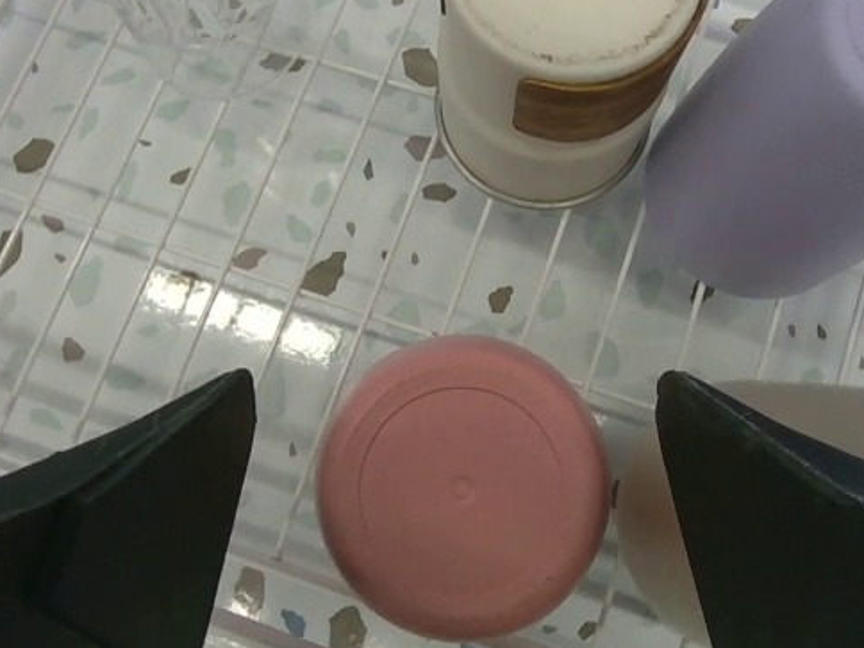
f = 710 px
Relative to where the hand is now, is the lavender cup at 861,106 left or right?
Options: left | right
Answer: right
How far into the scene is the lavender cup at 861,106, counting from the camera?
Options: 22.8 cm | 14.3 cm
Answer: 14.3 cm
